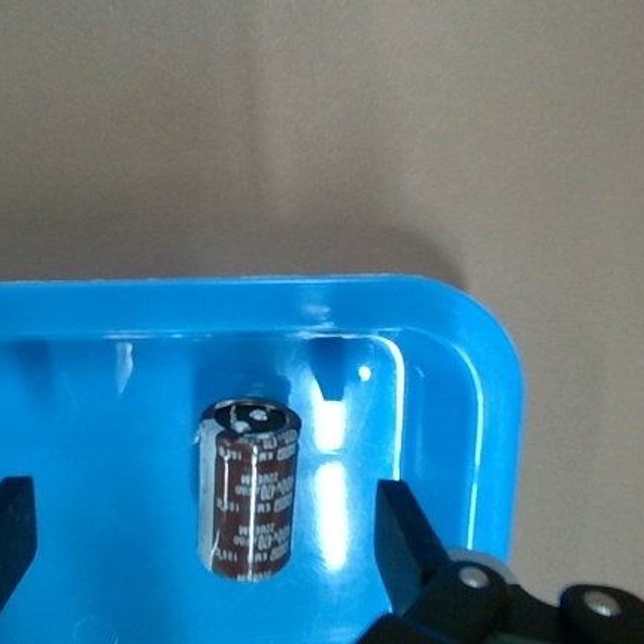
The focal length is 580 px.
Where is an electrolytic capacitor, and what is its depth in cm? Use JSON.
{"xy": [245, 486], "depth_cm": 16.1}
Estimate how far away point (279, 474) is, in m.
0.16
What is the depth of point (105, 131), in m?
0.17
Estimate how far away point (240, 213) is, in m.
0.17
